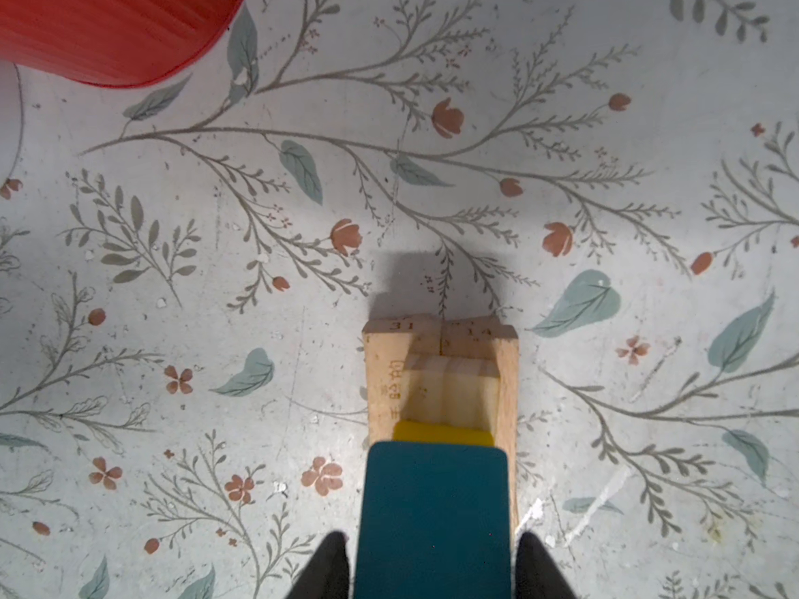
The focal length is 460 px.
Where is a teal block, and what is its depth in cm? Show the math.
Location: (404, 542)
Edge pixels: (361, 527), (509, 536)
Span in pixels = sqrt((509 - 361)^2 + (536 - 527)^2) = 148 px
True span ≈ 2.9 cm
Depth = focal length * true span / span in pixels = 460 * 2.9 / 148 = 9.0 cm
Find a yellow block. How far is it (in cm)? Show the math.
Location: (409, 426)
Edge pixels: (394, 429), (493, 439)
Span in pixels = sqrt((493 - 394)^2 + (439 - 429)^2) = 100 px
True span ≈ 2.9 cm
Depth = focal length * true span / span in pixels = 460 * 2.9 / 100 = 13.3 cm
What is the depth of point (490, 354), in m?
0.146
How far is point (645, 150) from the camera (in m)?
0.159
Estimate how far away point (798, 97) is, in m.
0.154
